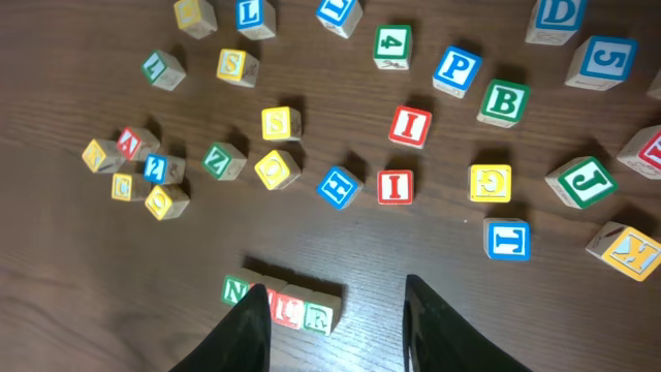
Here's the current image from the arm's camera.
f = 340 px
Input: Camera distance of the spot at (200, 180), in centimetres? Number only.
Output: 39.4
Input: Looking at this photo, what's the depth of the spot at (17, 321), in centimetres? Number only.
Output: 50.4
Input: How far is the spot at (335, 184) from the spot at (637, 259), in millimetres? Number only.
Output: 236
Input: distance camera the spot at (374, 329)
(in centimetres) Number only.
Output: 33.4
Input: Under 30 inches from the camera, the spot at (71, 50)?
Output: Yes.
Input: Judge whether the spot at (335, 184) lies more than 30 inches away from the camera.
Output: No.
